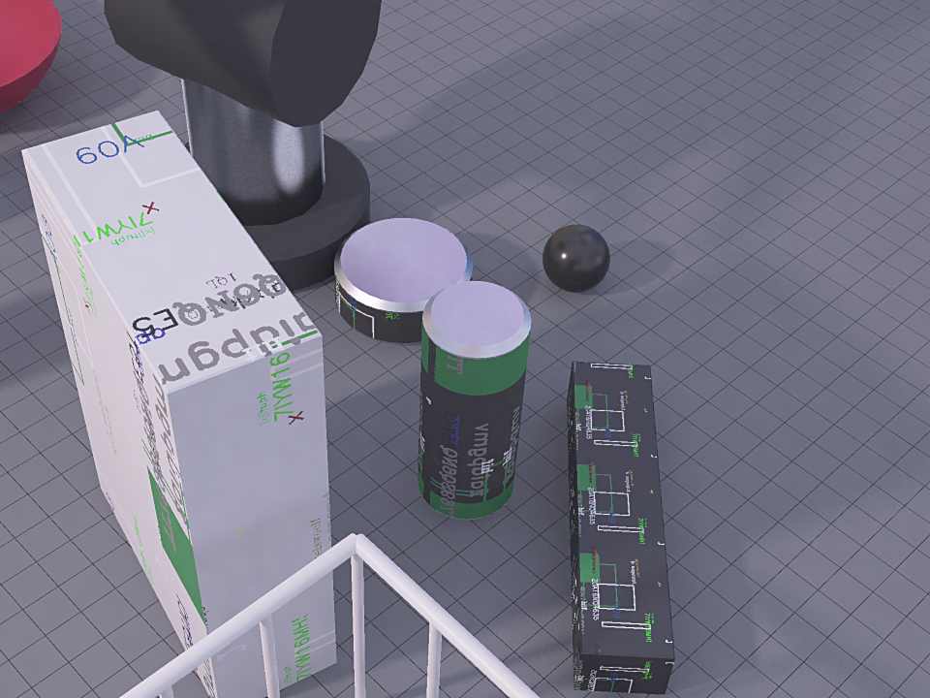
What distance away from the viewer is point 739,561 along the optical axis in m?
0.731

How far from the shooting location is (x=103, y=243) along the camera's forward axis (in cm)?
54.2

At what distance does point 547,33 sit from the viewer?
3.541 feet

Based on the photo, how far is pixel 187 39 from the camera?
0.749 m

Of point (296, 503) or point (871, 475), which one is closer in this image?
point (296, 503)

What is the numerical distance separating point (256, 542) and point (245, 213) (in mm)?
318

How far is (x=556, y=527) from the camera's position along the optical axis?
2.434 ft

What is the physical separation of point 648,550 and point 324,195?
0.326m

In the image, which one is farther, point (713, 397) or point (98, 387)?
point (713, 397)

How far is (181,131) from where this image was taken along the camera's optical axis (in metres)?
0.972

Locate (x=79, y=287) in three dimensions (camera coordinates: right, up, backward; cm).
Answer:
(-16.1, 2.6, -57.4)

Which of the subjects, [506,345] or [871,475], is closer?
[506,345]

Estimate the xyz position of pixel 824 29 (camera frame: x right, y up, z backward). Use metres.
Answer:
(0.289, 0.256, -1.101)

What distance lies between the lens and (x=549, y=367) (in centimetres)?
82.5

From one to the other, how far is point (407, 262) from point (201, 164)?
0.454 feet

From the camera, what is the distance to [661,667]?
65.5cm

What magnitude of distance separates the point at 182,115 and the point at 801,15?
1.657 ft

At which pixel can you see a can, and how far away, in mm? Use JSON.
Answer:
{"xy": [471, 397], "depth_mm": 668}
